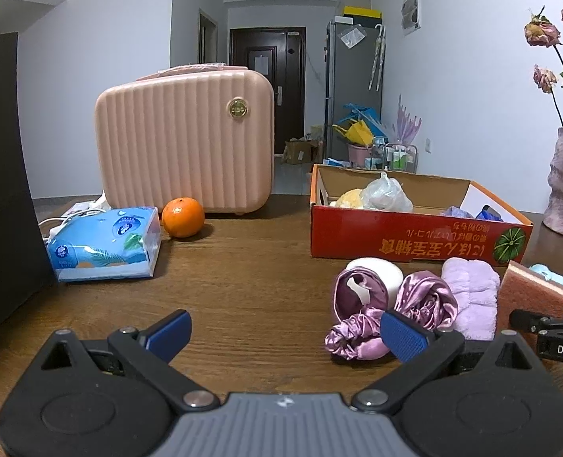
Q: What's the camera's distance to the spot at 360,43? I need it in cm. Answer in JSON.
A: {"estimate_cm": 250.7}
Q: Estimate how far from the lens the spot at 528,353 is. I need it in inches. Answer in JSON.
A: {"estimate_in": 2.6}
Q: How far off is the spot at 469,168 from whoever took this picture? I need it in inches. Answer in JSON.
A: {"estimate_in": 49.7}
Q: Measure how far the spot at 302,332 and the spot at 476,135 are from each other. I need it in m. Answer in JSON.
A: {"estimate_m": 1.416}
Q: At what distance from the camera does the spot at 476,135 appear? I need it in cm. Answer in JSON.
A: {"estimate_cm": 117.0}
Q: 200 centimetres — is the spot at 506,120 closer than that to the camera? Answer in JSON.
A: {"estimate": true}
